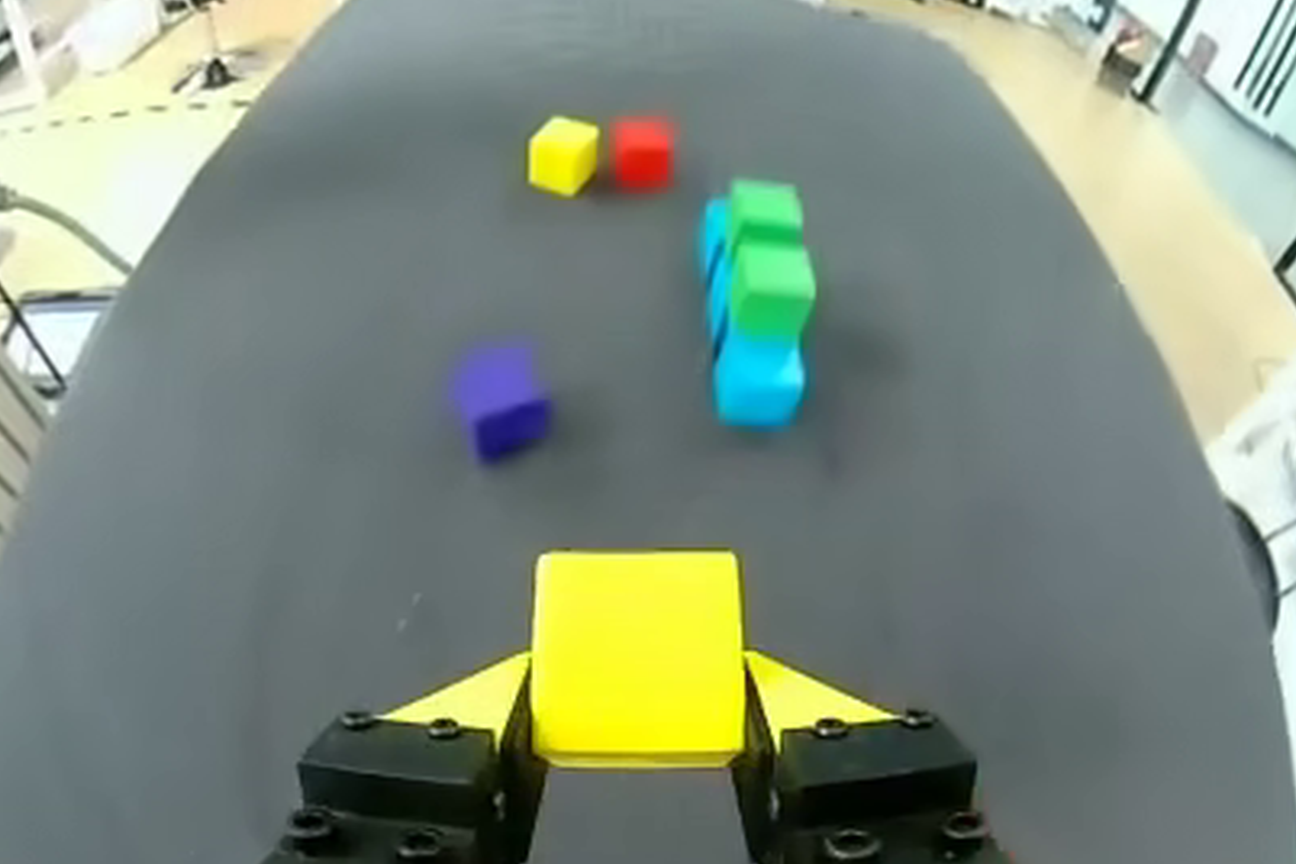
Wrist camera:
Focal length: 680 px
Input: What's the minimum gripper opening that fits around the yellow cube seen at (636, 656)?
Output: 1.2 inches
